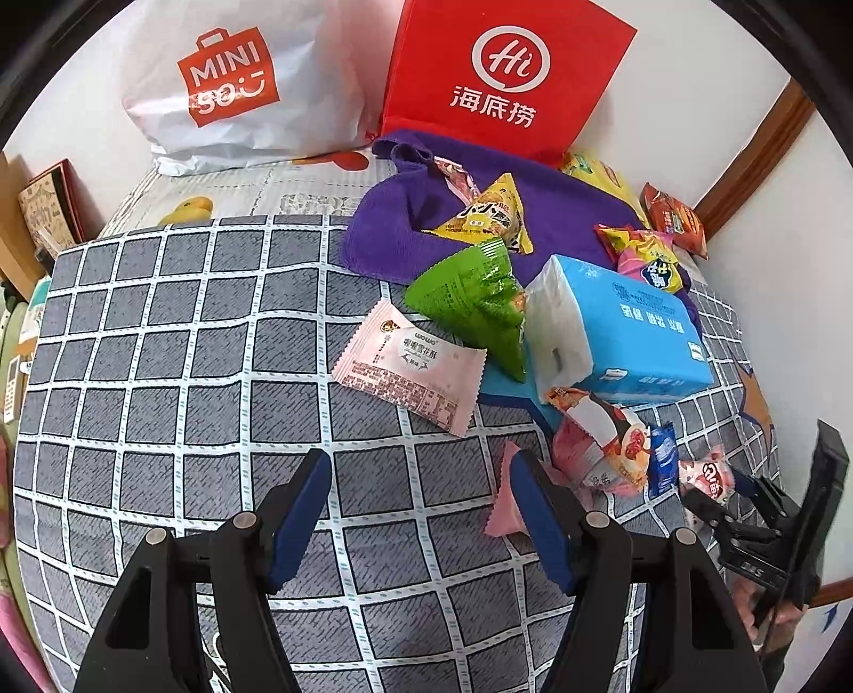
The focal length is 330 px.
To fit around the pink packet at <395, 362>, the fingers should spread 42 mm.
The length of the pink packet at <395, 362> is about 76 mm.
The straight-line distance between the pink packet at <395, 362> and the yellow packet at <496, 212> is 127 mm.
